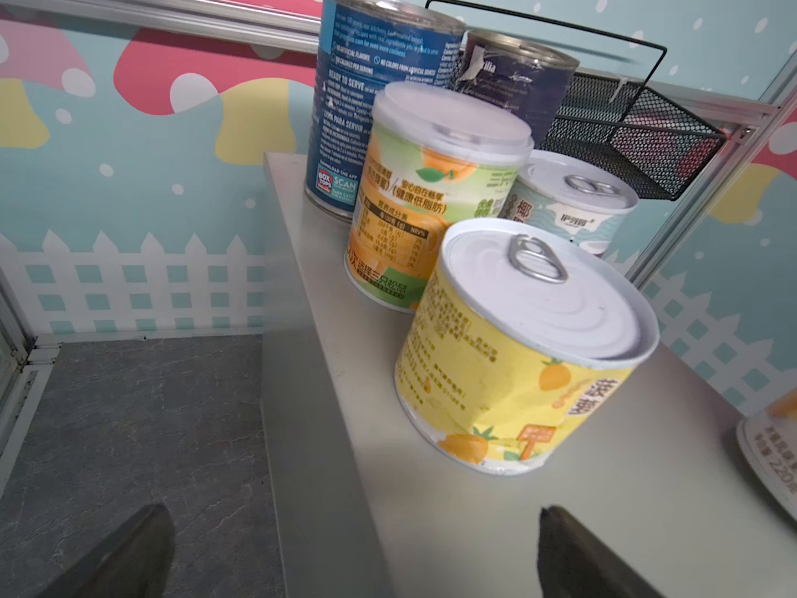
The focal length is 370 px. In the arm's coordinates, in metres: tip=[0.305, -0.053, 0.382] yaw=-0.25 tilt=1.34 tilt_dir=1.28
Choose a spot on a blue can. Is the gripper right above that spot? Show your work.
Blue can: pixel (517, 74)
Going straight down, the gripper lands at: (335, 568)
Error right in the image ≈ 0.093 m
Error up in the image ≈ 0.222 m
Image right, in the arm's axes = (cos(yaw), sin(yaw)) = (cos(-0.25), sin(-0.25)) = (0.969, -0.247)
Image up, in the arm's axes = (-sin(yaw), cos(yaw)) = (0.247, 0.969)
Move = error right * image right + error up * image up = 0.093 * (0.969, -0.247) + 0.222 * (0.247, 0.969) = (0.145, 0.192) m
Target = tip + move = (0.305, -0.053) + (0.145, 0.192) = (0.450, 0.139) m
Distance to move = sqrt(0.145^2 + 0.192^2) = 0.241 m
Lined up (within 0.02 m)? 0.241 >= 0.02, so no
